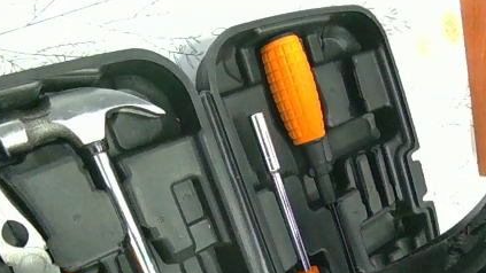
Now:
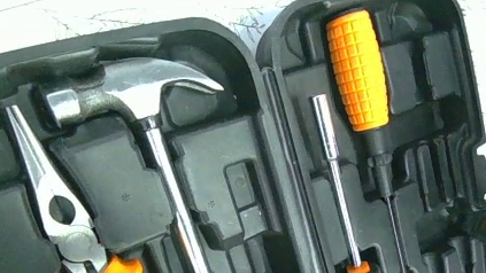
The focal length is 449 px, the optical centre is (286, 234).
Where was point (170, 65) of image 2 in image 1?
[113, 94]
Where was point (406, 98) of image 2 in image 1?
[340, 111]
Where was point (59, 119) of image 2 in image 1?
[7, 149]
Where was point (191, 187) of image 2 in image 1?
[140, 205]
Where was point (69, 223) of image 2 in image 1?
[23, 245]
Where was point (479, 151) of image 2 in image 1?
[414, 157]
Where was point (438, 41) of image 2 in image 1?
[366, 59]
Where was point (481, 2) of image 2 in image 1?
[406, 22]
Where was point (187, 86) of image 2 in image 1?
[131, 112]
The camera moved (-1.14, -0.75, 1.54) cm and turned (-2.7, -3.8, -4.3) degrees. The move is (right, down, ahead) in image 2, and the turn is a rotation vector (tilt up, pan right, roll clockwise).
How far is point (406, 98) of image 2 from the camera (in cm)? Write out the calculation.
Match in image 1: (340, 111)
Lens distortion: small
Corrected for the turn = (340, 111) rotated by (2.7, 3.8, 4.3) degrees = (382, 92)
Parallax in x = 382 - 406 = -24 px
Pixels from centre = 382 - 286 = 96 px
Depth = (focal length * move right - pixels from centre * move ahead) / parallax = (449 * (-1.14) - 96 * 1.54) / (-24) = (-511.86 - 147.84) / (-24) = -659.7 / (-24) = 27.5 cm
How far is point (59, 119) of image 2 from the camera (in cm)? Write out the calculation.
Match in image 1: (7, 149)
Lens distortion: small
Corrected for the turn = (7, 149) rotated by (2.7, 3.8, 4.3) degrees = (52, 111)
Parallax in y = 111 - 119 = -8 px, too small to triangulate
Depth: about 17.3 cm
